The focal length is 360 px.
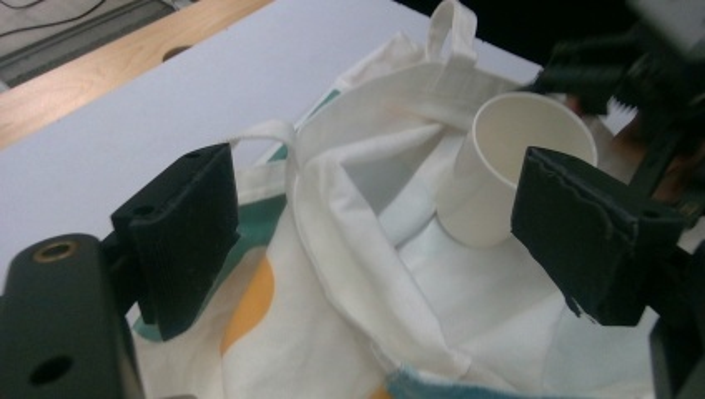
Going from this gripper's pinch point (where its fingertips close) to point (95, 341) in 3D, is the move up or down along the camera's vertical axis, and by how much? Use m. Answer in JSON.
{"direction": "down", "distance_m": 0.023}

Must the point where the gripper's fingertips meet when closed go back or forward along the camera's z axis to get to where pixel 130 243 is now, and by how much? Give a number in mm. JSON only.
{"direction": "back", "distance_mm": 39}

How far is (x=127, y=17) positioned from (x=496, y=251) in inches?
71.17

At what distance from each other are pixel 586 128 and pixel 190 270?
0.23 metres

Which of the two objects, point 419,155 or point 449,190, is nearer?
point 449,190

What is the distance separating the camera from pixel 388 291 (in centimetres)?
17.1

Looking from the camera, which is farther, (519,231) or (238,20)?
(238,20)

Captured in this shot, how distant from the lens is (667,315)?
63 mm

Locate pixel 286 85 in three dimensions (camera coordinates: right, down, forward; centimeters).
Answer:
(-6.8, -11.8, 37.2)

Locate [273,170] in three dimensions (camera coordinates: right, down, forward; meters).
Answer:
(-0.054, -0.020, 0.246)

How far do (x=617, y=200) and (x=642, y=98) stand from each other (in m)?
0.20

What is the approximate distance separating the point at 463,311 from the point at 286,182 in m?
0.15

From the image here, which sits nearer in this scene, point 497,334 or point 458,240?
point 497,334

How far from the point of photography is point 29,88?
1.212 ft

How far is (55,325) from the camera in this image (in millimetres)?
49

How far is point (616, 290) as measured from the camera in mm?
70

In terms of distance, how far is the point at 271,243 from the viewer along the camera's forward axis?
22.1 centimetres

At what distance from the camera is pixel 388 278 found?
0.570 feet

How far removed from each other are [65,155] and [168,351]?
7.97 inches

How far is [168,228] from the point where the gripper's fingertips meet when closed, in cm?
5.6

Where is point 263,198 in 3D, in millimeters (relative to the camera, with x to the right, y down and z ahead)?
(-60, -1, 242)

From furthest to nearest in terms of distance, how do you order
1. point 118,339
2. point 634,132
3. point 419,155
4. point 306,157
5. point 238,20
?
1. point 238,20
2. point 419,155
3. point 634,132
4. point 306,157
5. point 118,339

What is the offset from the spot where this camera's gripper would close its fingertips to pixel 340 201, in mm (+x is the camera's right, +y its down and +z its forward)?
(-11, 6, 83)

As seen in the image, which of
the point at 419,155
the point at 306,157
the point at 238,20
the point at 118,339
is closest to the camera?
the point at 118,339

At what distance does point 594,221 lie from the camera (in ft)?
0.24

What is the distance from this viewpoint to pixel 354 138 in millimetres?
267

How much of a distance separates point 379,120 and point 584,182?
223 millimetres
